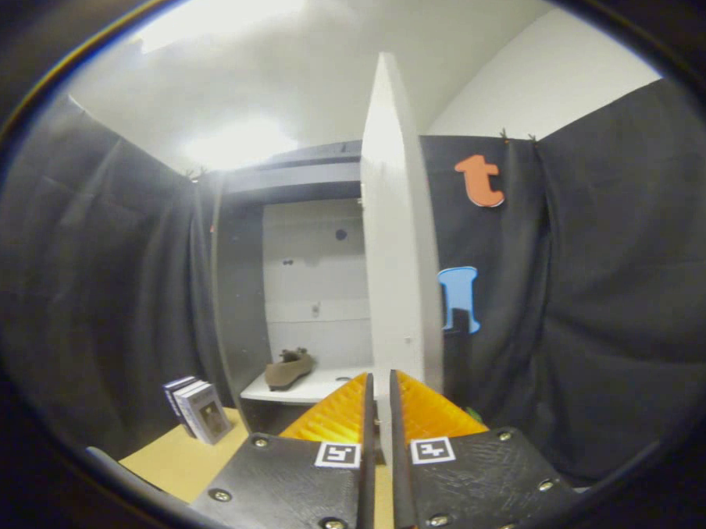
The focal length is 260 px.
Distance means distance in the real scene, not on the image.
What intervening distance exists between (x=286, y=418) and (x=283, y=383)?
0.276 m

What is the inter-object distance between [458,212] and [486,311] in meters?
0.437

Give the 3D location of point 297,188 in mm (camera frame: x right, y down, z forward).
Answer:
(-144, -224, 623)

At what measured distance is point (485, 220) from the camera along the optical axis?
2.826 ft

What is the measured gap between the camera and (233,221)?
0.597m

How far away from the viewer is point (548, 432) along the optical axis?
54.2 centimetres

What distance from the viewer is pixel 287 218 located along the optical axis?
834 mm

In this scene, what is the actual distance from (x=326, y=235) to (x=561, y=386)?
3.428ft

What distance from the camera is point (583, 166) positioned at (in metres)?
0.562

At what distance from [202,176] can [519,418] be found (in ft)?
6.223

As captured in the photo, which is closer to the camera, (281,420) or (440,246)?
(281,420)

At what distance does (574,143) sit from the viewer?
57.6 centimetres

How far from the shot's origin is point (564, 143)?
24.88 inches

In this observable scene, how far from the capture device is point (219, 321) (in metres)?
0.486

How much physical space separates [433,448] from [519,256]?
0.925 meters

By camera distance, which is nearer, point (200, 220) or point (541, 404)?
point (541, 404)

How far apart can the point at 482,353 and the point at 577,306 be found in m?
0.406

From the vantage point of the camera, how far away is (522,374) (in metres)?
0.747

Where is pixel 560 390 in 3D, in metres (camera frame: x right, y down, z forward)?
(0.726, 0.518, 0.575)

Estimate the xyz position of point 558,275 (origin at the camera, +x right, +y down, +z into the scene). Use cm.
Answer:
(73.3, 4.0, 70.7)

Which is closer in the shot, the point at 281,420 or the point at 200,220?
the point at 281,420
